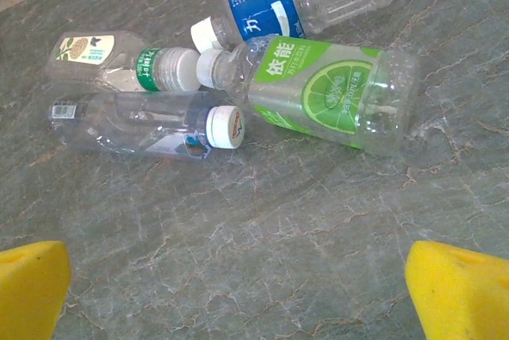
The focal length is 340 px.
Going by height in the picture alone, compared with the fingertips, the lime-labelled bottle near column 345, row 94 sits higher.
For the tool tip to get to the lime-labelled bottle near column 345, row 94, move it 2.5 inches right, 0.2 inches up and 4.7 inches forward.
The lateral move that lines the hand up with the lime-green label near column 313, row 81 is 1.9 inches right.
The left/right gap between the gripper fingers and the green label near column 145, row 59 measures 3.1 inches left.
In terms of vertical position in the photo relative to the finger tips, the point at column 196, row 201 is further up.
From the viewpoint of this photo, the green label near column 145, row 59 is 11.5 inches away.
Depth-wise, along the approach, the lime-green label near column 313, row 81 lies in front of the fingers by 5.2 inches.
